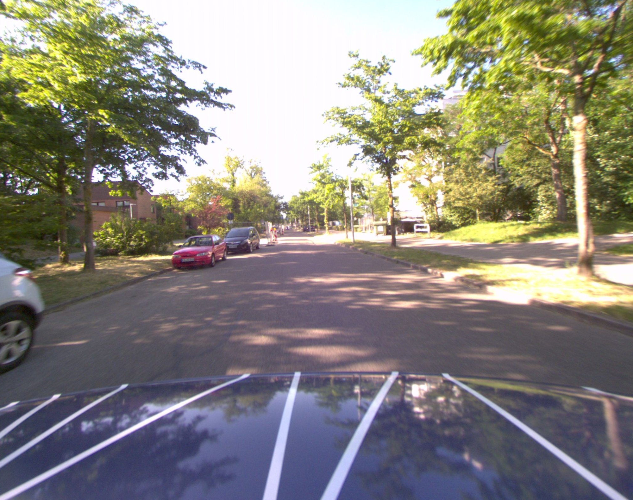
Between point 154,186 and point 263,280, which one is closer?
point 263,280

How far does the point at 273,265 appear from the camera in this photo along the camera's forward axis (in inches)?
477

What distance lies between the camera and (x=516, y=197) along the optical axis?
93.0 ft

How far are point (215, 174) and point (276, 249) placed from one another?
118ft

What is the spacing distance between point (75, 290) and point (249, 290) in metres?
5.01

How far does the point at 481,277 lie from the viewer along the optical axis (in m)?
8.02

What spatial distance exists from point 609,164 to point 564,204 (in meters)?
2.97

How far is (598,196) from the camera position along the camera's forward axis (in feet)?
53.6

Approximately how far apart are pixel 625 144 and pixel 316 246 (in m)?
18.4

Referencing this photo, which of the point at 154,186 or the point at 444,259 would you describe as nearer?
the point at 444,259

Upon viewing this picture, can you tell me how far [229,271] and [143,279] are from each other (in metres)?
2.97

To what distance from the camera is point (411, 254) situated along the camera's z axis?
13874 mm

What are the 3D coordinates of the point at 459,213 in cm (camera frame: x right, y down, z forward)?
(1257, -332, 2641)

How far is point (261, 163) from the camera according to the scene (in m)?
47.4

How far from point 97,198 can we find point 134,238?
28.7 meters

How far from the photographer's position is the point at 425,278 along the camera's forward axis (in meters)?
9.08

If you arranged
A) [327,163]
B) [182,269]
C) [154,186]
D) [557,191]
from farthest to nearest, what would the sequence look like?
[327,163]
[557,191]
[154,186]
[182,269]

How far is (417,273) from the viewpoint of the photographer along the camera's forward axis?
988 centimetres

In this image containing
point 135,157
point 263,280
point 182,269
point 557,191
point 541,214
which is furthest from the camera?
point 541,214

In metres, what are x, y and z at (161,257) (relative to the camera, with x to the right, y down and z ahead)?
(-8.95, 0.43, 16.03)

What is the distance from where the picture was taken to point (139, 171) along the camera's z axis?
1455 centimetres

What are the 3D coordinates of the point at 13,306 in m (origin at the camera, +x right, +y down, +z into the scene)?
(-3.78, 0.71, 3.39)
